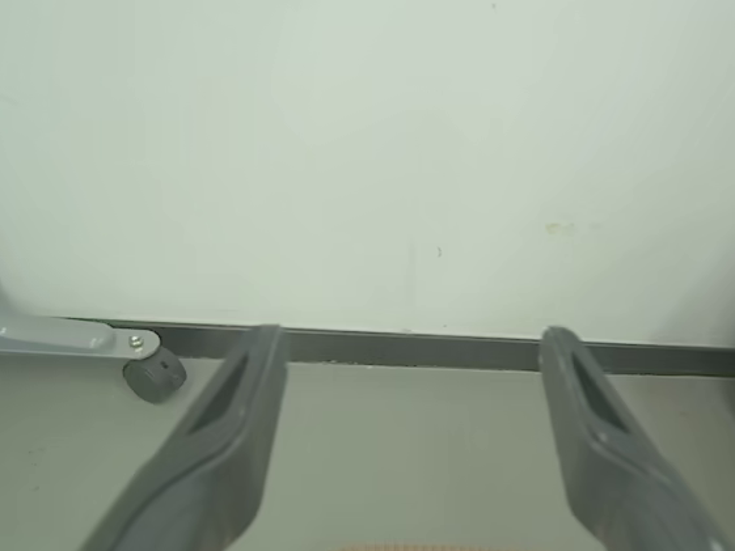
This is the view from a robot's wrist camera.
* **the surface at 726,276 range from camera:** 710 mm
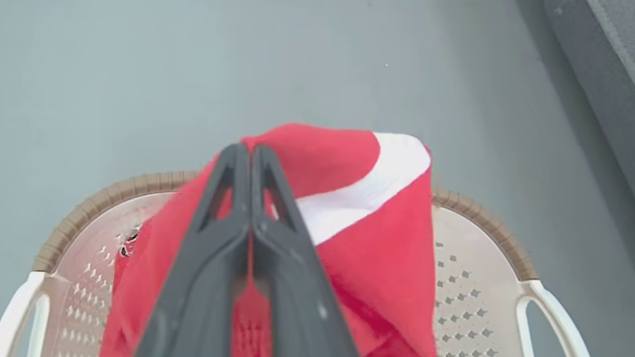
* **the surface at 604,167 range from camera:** 566 mm
